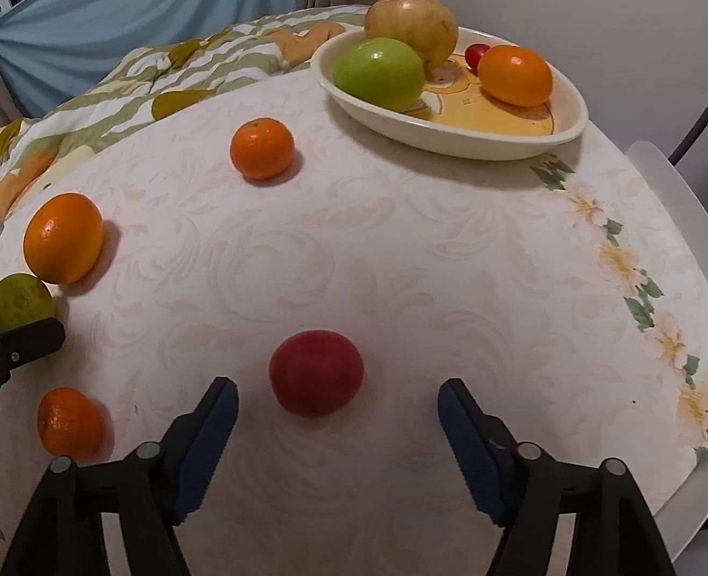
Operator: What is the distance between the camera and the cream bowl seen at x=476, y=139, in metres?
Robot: 0.143 m
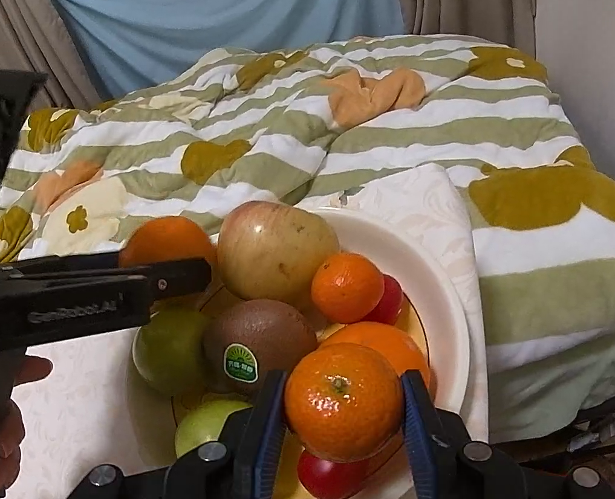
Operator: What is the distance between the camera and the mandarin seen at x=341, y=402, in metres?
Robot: 0.094 m
